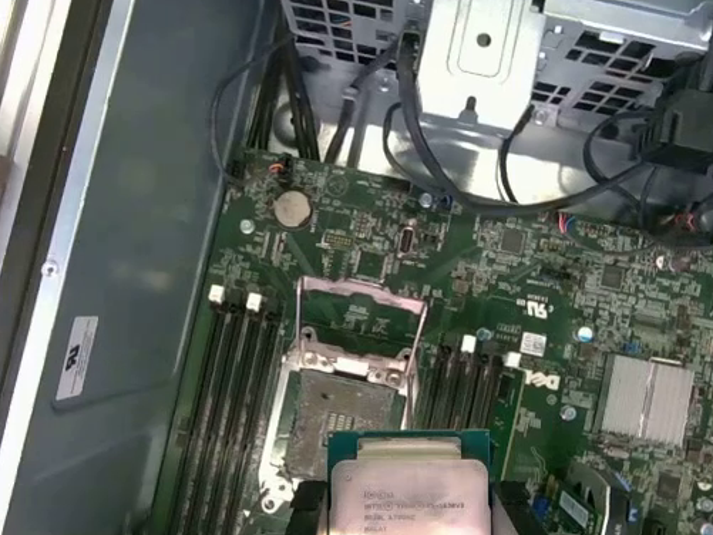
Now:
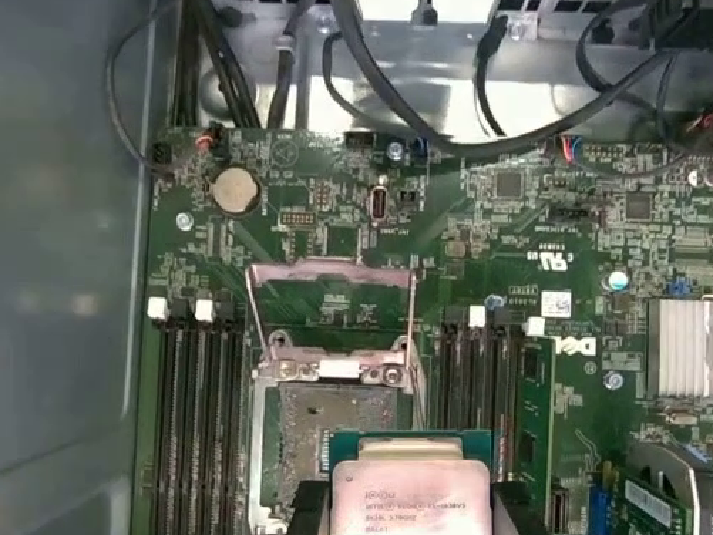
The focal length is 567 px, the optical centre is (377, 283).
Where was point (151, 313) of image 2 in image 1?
[211, 297]
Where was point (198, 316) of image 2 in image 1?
[248, 306]
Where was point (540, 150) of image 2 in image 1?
[541, 218]
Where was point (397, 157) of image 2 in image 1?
[427, 204]
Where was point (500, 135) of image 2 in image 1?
[512, 201]
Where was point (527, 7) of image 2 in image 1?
[551, 101]
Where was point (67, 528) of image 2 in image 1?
[124, 454]
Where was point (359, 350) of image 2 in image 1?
[370, 354]
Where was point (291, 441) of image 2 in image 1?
[303, 417]
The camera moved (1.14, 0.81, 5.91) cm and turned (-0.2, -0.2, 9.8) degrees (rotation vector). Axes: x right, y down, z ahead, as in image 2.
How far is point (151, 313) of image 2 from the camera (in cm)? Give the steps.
Match in image 1: (211, 297)
Lens distortion: small
Without the rotation = (211, 297) rotated by (0.2, 0.2, -9.8) degrees = (218, 323)
Disparity in x = 218 - 151 = 67 px
Pixels from centre = 218 - 377 = -159 px
Depth = (focal length * move right - pixels from centre * move ahead) / disparity = (567 * 1.14 - (-159) * 5.91) / 67 = (646.38 - (-939.69)) / 67 = 1586.07 / 67 = 23.7 cm
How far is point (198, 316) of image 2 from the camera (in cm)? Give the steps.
Match in image 1: (248, 306)
Lens distortion: small
Without the rotation = (248, 306) rotated by (0.2, 0.2, -9.8) degrees = (256, 325)
Disparity in x = 256 - 198 = 58 px
Pixels from centre = 256 - 377 = -121 px
Depth = (focal length * move right - pixels from centre * move ahead) / disparity = (567 * 1.14 - (-121) * 5.91) / 58 = (646.38 - (-715.11)) / 58 = 1361.49 / 58 = 23.5 cm
